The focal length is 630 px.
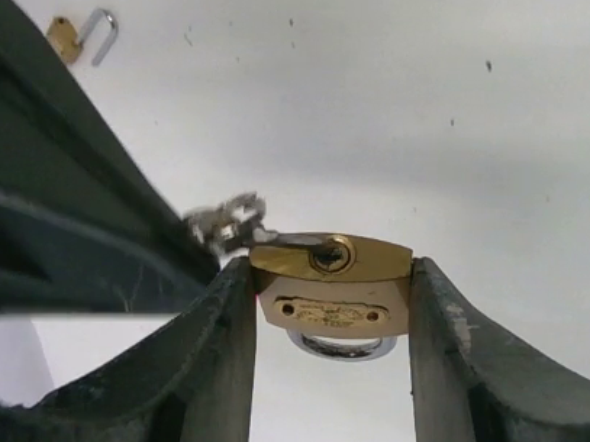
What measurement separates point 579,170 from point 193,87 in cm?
26.1

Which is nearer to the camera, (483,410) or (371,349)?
(483,410)

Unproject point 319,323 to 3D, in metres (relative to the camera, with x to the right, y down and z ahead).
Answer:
(0.006, 0.024, 0.146)

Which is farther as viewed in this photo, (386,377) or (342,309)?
(386,377)

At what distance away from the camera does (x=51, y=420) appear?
0.140 ft

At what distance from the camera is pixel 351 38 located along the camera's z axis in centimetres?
33.3

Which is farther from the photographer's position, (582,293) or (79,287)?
(582,293)

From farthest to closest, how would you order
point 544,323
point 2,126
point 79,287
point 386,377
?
1. point 386,377
2. point 544,323
3. point 79,287
4. point 2,126

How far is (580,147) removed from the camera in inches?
10.82

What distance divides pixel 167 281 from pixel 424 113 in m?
0.222

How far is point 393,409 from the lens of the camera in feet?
1.396

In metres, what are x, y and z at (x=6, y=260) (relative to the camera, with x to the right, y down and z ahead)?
(-0.053, 0.007, 0.120)

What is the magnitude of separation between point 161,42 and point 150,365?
386mm

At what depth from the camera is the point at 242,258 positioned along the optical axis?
14.3 cm

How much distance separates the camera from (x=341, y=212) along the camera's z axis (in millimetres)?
387

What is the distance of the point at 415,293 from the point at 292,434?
0.421m

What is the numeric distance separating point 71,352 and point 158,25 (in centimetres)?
46.2

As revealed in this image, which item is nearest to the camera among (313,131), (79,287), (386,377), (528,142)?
(79,287)

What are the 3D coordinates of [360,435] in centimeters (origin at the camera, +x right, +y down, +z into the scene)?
(4.8, 15.5, 46.0)

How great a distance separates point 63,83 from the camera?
11.8 centimetres

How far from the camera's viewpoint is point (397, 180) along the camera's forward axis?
34.9 centimetres

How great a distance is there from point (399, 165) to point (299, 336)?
207 mm

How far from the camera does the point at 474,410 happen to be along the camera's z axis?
6.9 cm
